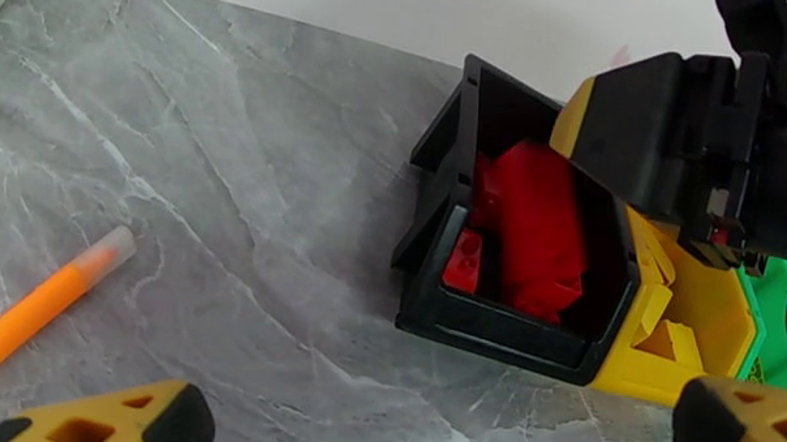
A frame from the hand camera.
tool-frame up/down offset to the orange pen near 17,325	5.3 cm down
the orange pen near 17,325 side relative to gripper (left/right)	left
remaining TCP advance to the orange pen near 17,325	5.1 cm
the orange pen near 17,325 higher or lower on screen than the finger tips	higher
